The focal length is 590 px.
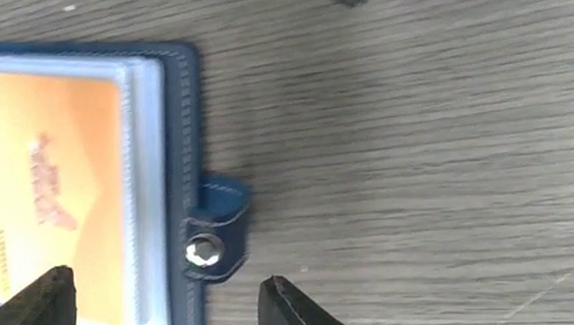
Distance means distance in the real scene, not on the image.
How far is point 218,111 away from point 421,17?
2.43 inches

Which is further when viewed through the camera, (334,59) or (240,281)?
(240,281)

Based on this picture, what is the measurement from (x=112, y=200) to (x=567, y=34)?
0.133 metres

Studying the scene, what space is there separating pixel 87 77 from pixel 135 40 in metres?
0.019

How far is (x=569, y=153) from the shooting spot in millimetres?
169

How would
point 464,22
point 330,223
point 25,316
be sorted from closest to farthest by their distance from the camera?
point 25,316 → point 464,22 → point 330,223

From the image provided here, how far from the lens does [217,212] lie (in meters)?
0.180

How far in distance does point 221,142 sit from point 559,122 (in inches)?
3.59

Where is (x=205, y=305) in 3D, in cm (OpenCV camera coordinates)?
(-2.9, 5.0, 20.1)

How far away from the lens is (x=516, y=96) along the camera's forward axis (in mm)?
168

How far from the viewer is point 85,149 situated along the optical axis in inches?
7.18

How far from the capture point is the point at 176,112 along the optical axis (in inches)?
7.05

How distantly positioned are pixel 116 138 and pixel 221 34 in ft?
0.147

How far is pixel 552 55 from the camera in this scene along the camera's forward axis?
0.164m

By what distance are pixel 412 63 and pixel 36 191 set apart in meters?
0.124

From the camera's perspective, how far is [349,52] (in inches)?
6.78

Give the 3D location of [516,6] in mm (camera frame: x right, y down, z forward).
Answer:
(55, -38, 163)

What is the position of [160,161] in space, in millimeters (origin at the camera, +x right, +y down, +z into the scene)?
(-39, 0, 180)

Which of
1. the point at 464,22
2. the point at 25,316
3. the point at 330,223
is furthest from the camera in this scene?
the point at 330,223

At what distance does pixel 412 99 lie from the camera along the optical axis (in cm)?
17.2

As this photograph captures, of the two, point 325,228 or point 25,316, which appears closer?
point 25,316

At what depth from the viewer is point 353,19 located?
0.557 ft
